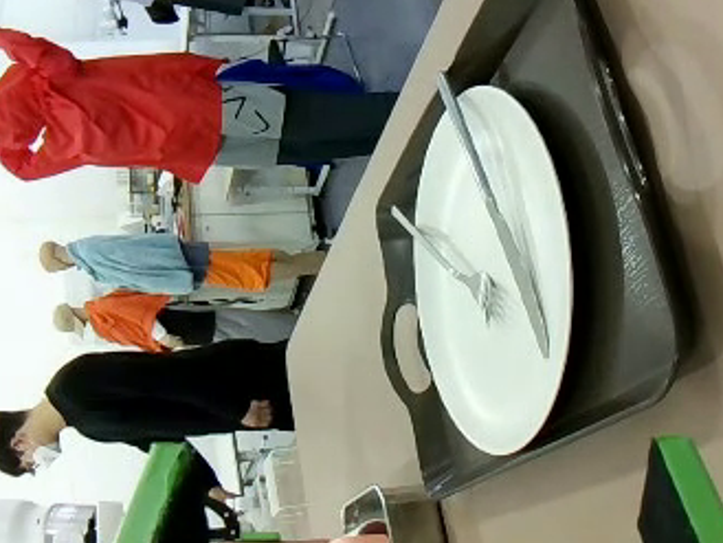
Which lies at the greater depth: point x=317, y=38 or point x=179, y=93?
point x=317, y=38
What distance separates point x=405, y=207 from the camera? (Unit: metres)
approximately 0.73 meters
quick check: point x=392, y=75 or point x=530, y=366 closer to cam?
point x=530, y=366
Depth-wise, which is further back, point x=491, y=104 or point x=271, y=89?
point x=271, y=89
